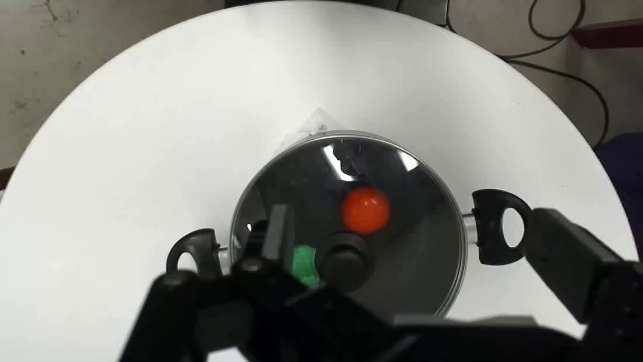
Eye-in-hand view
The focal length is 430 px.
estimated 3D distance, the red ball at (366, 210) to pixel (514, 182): 19.7 cm
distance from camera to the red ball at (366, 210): 50.1 cm
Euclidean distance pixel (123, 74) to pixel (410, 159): 38.0 cm
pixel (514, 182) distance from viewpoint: 53.8 cm
